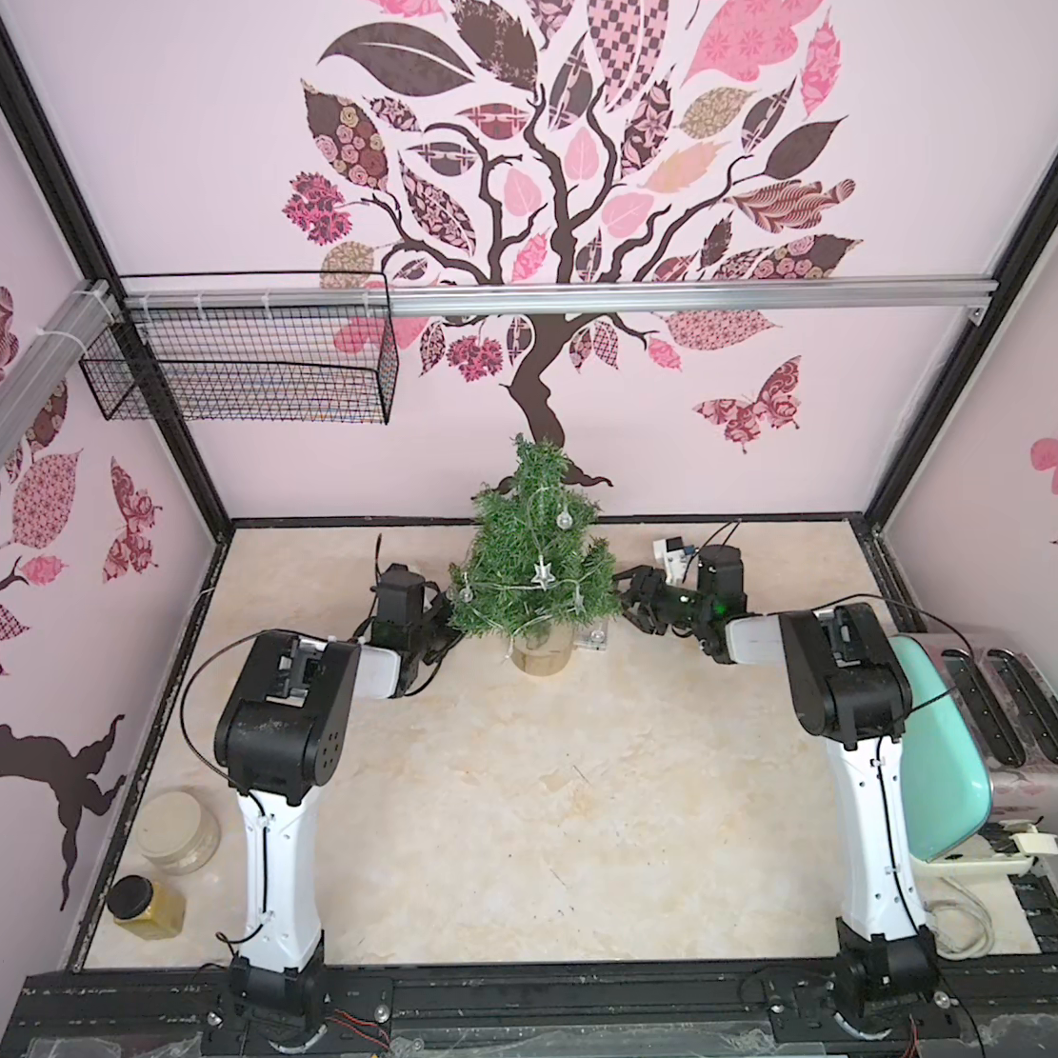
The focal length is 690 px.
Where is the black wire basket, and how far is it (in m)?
(286, 363), 0.817 m
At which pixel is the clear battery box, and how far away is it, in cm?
(594, 644), 105.9 cm
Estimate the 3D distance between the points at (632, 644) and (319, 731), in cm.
60.4
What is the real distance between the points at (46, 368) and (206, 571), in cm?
51.2
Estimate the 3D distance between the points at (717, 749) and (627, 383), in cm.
57.4
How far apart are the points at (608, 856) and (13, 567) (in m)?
0.774
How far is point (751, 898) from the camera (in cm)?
83.7
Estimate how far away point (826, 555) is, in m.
1.192
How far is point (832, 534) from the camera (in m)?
1.223
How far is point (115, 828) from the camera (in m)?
0.936
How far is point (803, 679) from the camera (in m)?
0.678
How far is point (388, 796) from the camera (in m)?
0.920
